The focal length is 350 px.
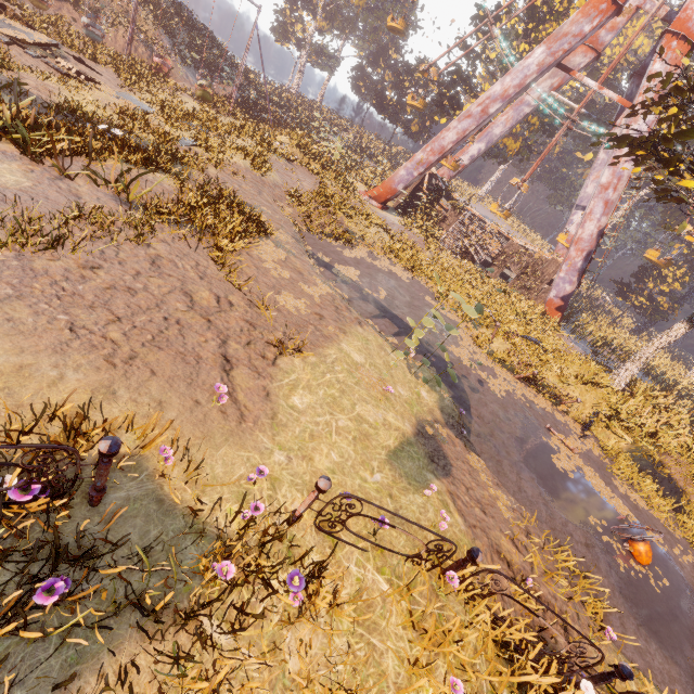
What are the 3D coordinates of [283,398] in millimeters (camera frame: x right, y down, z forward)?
(-1021, 829, 5586)

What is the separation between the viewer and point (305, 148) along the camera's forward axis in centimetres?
2388

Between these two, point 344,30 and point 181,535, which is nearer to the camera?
point 181,535

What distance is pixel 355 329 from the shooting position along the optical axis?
8.91m

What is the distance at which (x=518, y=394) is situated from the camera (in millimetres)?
12695

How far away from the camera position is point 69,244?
573cm

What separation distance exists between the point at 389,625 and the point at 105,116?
1464 centimetres

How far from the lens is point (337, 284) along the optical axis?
1170 cm

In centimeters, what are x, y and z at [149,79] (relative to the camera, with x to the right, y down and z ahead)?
(-1026, -1385, 1798)

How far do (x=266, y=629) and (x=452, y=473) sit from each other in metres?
4.67

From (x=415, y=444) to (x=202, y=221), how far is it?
6.78 meters

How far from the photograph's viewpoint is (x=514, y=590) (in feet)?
18.1

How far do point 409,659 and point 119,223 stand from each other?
826 cm

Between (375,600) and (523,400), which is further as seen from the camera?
(523,400)

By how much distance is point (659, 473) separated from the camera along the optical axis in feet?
41.0

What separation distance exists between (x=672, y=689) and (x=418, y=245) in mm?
21166

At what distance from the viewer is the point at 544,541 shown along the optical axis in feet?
21.5

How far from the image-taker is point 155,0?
26.2m

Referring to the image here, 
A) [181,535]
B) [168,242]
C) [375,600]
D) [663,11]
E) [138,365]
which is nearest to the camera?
[181,535]

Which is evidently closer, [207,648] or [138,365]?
[207,648]

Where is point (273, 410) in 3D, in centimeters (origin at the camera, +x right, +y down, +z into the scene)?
(-112, 97, 529)

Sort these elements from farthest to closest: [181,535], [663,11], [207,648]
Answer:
[663,11] > [181,535] > [207,648]

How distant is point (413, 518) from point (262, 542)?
7.33ft
